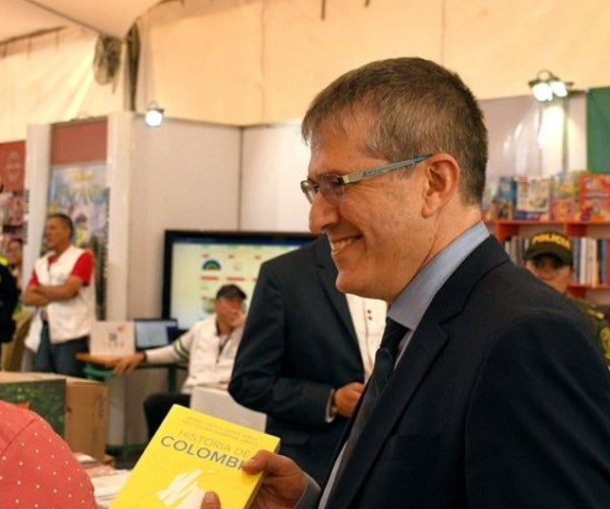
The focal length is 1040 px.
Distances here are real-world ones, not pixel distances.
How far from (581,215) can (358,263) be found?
571 centimetres

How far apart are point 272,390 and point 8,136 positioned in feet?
33.9

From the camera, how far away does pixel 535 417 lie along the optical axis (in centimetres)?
116

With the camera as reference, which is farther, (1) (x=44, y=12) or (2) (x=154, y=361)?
(1) (x=44, y=12)

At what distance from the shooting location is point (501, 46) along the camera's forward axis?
305 inches

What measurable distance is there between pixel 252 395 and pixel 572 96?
455cm

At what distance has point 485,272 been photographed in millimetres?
1395

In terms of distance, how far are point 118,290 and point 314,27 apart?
114 inches

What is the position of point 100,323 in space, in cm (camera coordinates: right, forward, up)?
(-158, 804, -54)

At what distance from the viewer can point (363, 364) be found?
3.43 m

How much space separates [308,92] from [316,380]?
6.05 metres

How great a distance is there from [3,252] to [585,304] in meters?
7.37

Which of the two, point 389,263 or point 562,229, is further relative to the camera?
point 562,229

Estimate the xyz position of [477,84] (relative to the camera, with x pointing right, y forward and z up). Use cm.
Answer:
(131, 790, 128)

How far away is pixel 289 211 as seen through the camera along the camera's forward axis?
9.26 metres

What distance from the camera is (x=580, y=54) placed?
727 centimetres

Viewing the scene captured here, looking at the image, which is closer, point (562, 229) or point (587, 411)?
point (587, 411)

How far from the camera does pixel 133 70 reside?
11.2 m

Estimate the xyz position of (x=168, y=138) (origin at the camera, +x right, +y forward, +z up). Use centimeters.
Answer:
(-117, 892, 98)

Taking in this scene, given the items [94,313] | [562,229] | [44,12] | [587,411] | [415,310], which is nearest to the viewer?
[587,411]

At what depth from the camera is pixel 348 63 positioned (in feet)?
29.1

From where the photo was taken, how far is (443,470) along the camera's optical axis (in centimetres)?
124

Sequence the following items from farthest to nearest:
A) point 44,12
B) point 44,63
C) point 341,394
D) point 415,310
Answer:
1. point 44,63
2. point 44,12
3. point 341,394
4. point 415,310
